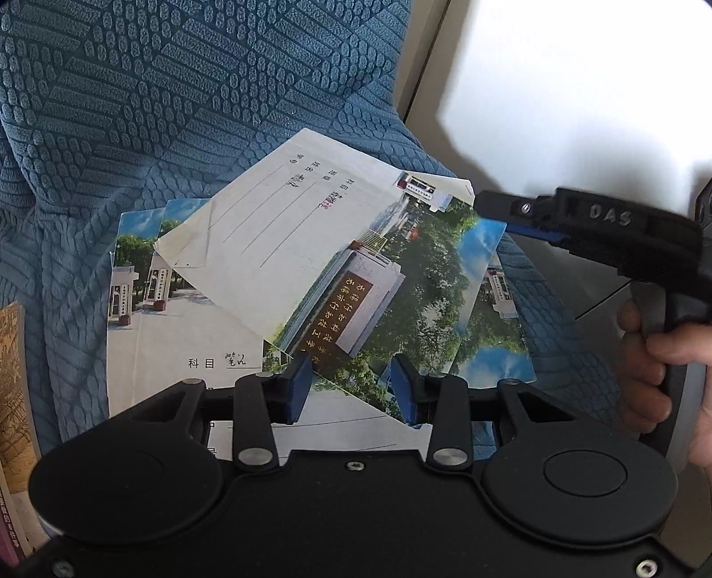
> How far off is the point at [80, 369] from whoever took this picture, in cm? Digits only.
14.6
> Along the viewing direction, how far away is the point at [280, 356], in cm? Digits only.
17.2
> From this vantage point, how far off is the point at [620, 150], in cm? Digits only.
21.1
